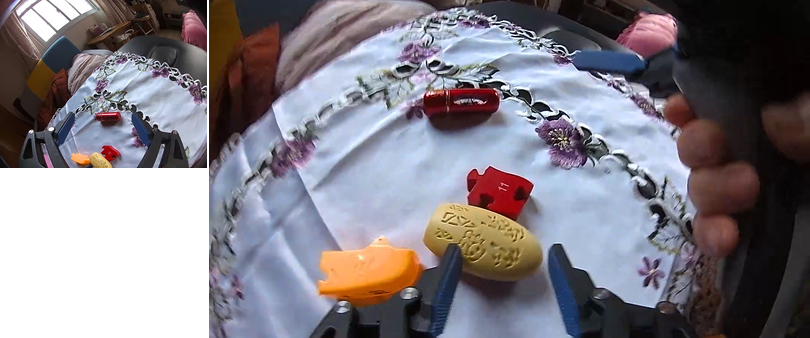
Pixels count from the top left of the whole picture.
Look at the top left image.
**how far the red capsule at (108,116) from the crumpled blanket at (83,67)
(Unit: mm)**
400 millimetres

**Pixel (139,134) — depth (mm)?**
80 millimetres

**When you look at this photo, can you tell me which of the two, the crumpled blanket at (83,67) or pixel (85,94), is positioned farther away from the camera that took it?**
the crumpled blanket at (83,67)

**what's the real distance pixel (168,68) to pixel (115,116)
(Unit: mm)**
223 millimetres

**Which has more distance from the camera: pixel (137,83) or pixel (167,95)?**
pixel (137,83)

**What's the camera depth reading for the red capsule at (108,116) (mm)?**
200 millimetres

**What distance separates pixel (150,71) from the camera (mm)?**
218 millimetres

